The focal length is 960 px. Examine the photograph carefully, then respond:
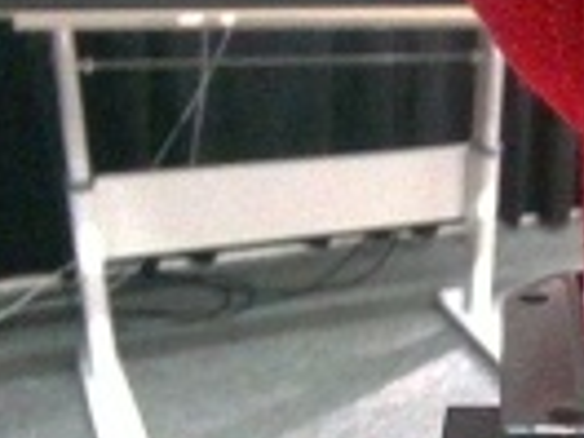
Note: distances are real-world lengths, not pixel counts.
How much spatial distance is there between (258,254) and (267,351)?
45.1cm

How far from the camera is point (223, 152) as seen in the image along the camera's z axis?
187.1cm

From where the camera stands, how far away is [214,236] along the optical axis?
5.731 feet

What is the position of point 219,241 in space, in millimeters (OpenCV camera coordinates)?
(-118, 41, 1752)

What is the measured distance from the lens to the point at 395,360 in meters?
1.840

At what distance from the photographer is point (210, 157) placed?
6.130 ft

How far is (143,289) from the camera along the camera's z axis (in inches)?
84.11

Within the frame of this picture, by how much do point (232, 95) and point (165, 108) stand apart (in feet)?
0.385

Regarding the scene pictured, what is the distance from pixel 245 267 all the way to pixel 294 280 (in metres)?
0.123

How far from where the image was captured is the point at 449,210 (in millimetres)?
1836

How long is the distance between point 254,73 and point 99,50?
0.854 ft

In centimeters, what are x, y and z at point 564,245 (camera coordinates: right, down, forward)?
(68.4, 6.2, 237.1)

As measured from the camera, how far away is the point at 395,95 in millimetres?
1902

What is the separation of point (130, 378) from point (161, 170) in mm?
385

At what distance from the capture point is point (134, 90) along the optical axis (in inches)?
70.40

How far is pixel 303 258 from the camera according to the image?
2.289 meters

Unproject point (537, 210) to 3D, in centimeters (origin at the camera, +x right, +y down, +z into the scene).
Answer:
(62.2, -2.8, 240.8)

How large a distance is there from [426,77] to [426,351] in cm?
53.4
